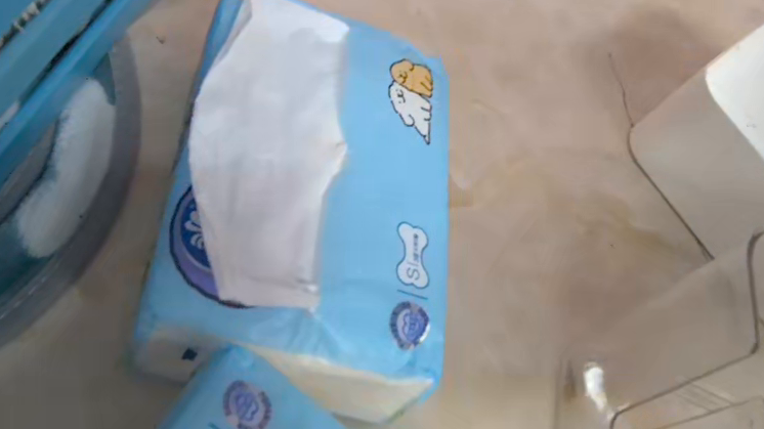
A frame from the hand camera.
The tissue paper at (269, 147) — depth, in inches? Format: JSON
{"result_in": 9.2}
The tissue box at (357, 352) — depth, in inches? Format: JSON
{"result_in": 8.4}
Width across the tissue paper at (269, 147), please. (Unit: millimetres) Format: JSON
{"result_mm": 54}
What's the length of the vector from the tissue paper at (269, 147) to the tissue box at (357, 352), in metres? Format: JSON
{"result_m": 0.070}
